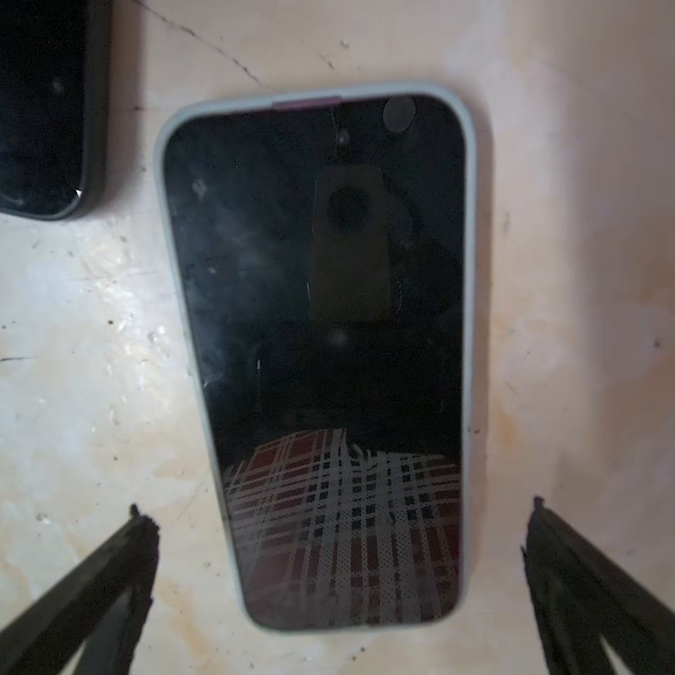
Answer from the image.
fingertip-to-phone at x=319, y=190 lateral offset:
3 mm to the left
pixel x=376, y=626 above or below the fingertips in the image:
below
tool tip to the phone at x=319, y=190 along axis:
33 mm
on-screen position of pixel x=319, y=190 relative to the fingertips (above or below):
above
